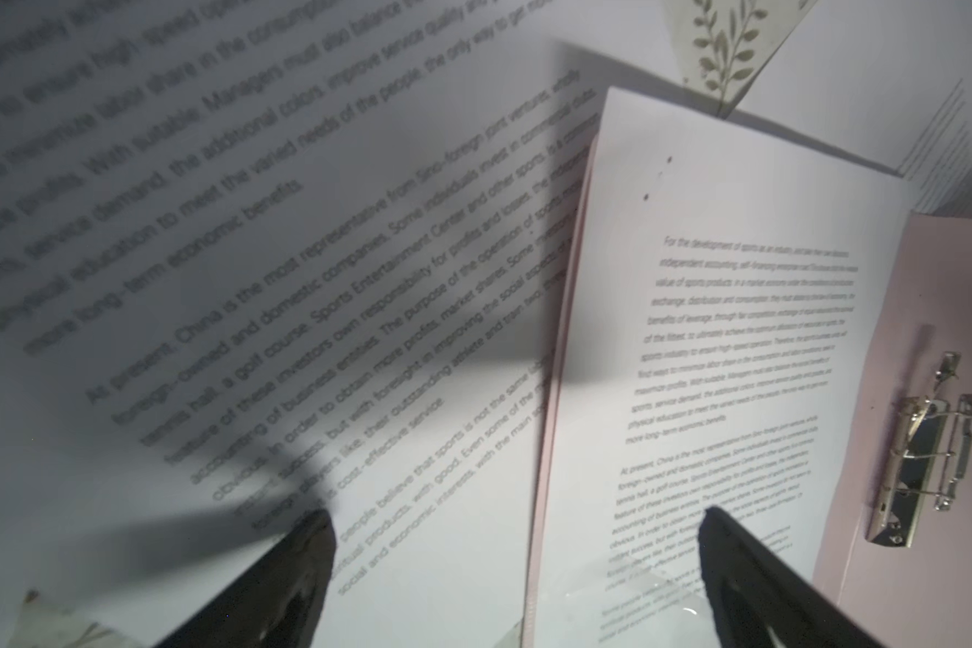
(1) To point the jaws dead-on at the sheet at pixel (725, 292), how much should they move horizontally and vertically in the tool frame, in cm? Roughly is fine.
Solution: right by 9 cm, then up by 3 cm
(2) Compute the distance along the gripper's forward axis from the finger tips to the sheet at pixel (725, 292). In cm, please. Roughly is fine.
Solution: 7 cm
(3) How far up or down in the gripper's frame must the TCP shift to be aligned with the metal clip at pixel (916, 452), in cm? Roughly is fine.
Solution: down by 9 cm
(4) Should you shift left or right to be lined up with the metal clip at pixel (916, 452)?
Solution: right
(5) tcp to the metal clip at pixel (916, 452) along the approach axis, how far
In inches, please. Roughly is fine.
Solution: 4 in
